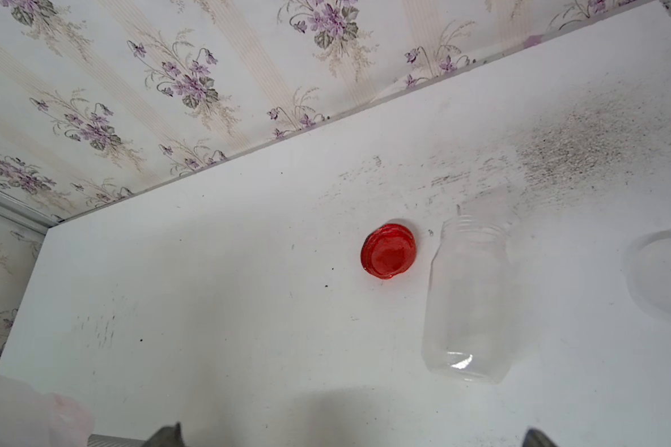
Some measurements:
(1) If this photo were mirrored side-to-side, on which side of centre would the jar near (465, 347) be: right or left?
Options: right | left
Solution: left
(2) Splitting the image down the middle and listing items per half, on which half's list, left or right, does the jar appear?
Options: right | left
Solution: right
